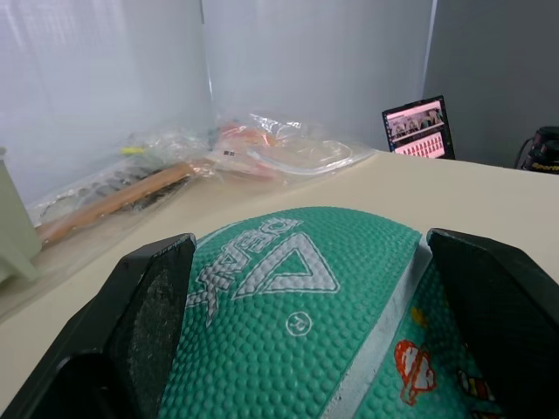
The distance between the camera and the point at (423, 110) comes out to forty-three inches.
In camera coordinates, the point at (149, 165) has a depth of twenty-two inches.
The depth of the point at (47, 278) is thirteen inches.
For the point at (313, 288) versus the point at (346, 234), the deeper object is the point at (346, 234).
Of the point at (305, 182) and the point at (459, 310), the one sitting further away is the point at (305, 182).
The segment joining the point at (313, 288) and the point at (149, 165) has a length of twenty-one inches.
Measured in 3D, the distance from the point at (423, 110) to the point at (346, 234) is forty-four inches.
